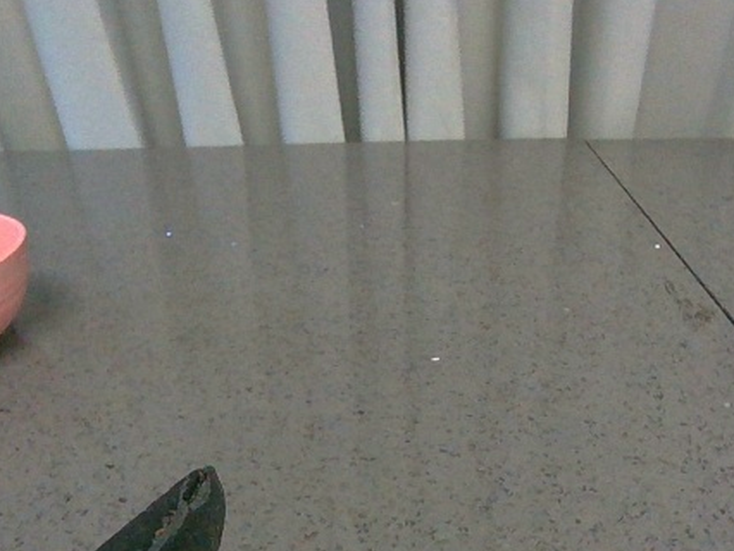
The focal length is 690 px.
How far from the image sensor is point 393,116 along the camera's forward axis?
28.81 inches

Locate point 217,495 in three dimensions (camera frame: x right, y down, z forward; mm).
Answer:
(-22, 33, 103)

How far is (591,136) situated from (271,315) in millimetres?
473

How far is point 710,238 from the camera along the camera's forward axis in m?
0.474

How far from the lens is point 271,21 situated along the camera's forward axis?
705mm

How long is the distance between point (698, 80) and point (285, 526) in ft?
2.191

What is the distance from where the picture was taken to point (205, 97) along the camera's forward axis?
0.734 m

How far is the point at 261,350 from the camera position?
0.371 meters

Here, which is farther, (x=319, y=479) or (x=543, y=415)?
(x=543, y=415)

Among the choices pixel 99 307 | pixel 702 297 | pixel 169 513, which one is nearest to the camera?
pixel 169 513

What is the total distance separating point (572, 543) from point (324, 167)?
478 mm

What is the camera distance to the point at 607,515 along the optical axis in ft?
0.807

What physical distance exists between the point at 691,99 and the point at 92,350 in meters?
0.643

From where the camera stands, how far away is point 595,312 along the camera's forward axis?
1.274ft

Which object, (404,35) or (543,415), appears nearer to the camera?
(543,415)

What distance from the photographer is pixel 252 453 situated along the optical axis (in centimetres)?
29.3

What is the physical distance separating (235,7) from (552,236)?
16.48 inches

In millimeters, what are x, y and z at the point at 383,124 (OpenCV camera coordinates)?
(18, -157, 735)

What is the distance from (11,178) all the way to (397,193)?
0.371 metres

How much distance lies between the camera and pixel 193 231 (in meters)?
0.533

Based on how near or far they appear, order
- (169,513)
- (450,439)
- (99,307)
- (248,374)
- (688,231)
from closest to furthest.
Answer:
(169,513) → (450,439) → (248,374) → (99,307) → (688,231)

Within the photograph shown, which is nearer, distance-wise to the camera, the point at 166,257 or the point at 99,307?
the point at 99,307

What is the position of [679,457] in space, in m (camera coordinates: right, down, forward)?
(0.131, 0.076, 0.273)
